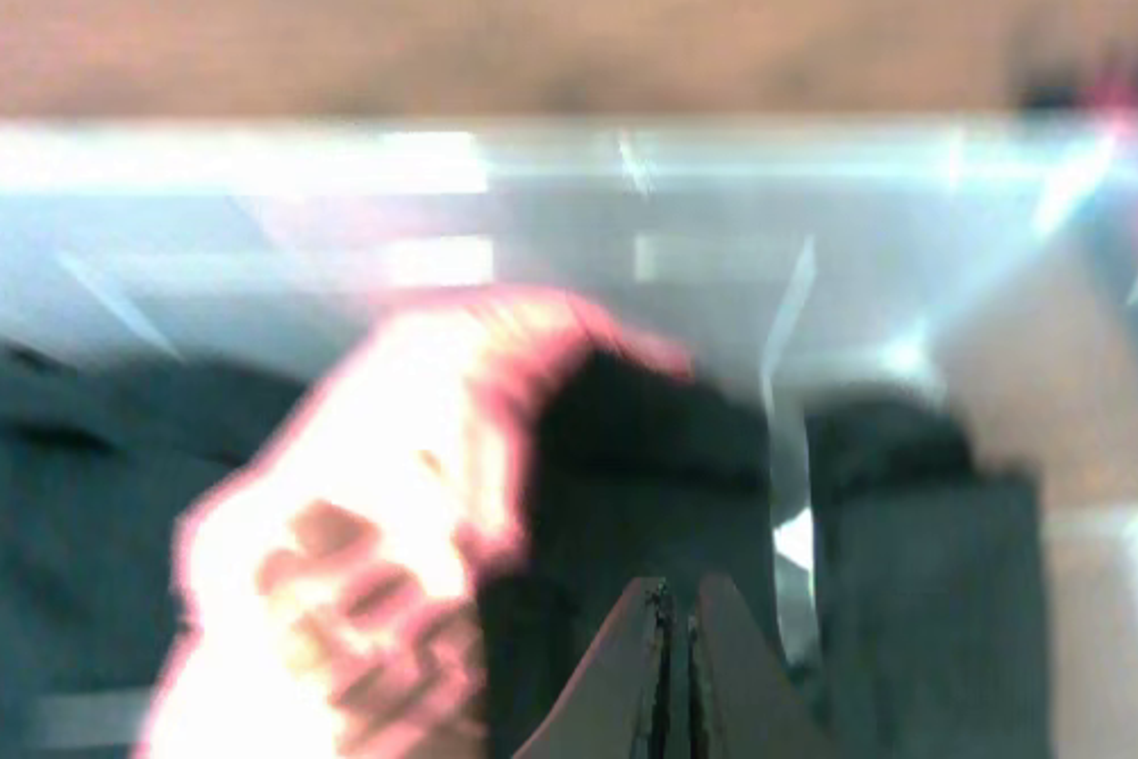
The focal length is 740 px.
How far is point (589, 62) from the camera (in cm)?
34.5
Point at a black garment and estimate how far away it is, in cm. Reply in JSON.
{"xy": [927, 528], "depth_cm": 22.1}
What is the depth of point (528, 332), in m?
0.21
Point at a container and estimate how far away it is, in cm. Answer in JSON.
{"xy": [918, 251], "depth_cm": 23.0}
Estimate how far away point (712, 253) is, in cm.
21.6
